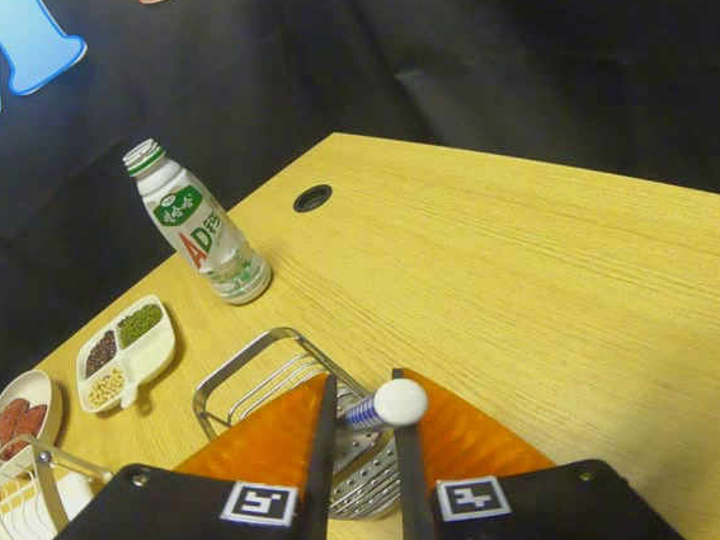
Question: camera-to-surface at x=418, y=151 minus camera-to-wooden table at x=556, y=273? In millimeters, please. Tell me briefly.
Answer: By about 266 millimeters.

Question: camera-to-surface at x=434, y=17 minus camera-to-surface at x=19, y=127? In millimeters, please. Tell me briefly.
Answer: By about 127 millimeters.

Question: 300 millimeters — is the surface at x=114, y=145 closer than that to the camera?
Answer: no

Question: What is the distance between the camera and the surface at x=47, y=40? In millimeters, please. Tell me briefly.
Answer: Somewhere near 450 millimeters.

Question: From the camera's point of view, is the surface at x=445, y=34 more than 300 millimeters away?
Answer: yes

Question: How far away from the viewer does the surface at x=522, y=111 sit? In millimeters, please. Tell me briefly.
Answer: Somewhere near 671 millimeters.

